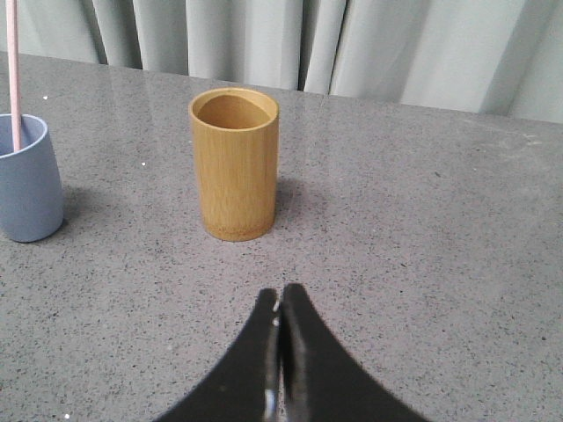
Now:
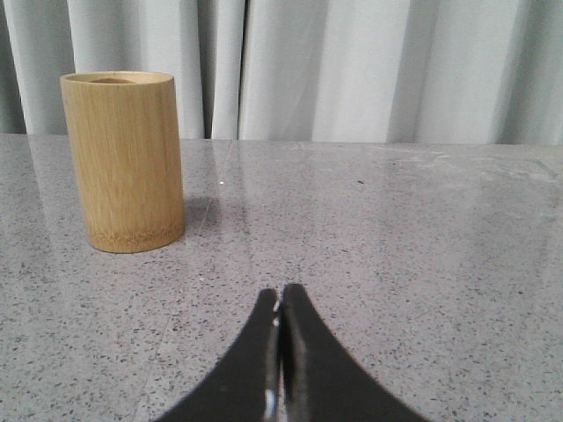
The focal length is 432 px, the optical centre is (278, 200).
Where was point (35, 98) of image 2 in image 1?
[150, 36]
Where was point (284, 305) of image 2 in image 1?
on the gripper
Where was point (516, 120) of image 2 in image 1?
out of view
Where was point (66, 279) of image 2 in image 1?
[188, 262]
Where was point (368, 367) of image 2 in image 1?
[395, 388]
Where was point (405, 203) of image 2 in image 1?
[474, 210]
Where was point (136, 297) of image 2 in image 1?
[237, 290]
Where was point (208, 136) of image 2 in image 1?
[301, 87]
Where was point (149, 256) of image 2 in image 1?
[247, 247]
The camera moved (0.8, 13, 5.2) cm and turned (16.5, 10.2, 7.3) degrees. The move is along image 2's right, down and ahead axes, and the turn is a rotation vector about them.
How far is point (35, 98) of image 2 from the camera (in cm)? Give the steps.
In image 1: (150, 36)
Lens distortion: small
Without the rotation = (150, 36) rotated by (-16.5, -10.2, -7.3) degrees = (59, 183)
Disparity in y = 183 - 98 = 85 px
Pixels from centre = 183 - 200 = -17 px
Depth = (focal length * move down - pixels from centre * move ahead) / disparity = (432 * 13 - (-17) * 5.2) / 85 = (5616 - (-88.4)) / 85 = 5704.4 / 85 = 67.1 cm
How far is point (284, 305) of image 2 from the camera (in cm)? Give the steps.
In image 1: it moves with the camera, so can't triangulate
Depth by eye ~ 9.9 cm
